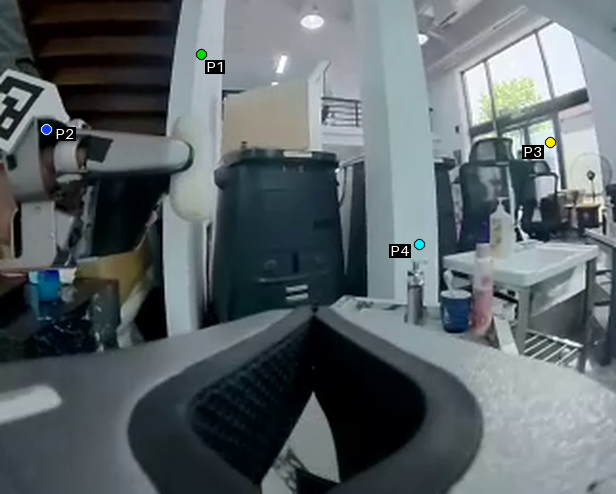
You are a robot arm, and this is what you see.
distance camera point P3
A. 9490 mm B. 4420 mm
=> B
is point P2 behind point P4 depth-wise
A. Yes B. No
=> B
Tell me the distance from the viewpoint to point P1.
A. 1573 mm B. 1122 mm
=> B
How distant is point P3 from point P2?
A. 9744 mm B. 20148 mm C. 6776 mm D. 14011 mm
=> C
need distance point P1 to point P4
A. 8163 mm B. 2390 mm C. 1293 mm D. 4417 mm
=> C
